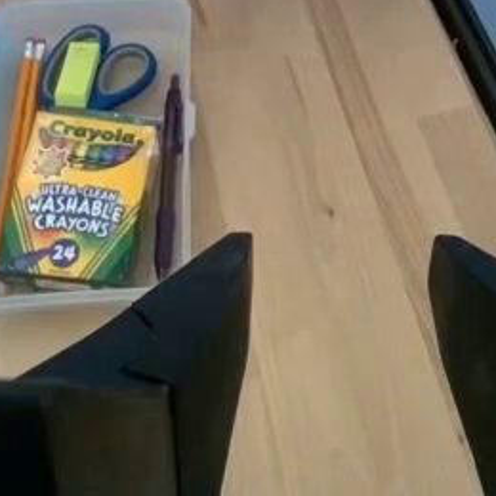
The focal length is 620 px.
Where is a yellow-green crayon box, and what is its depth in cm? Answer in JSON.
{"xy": [81, 199], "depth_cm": 34.7}
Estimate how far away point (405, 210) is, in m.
0.39
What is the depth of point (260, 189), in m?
0.39
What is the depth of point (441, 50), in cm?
45.3
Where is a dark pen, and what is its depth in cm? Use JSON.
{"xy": [166, 172], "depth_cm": 37.6}
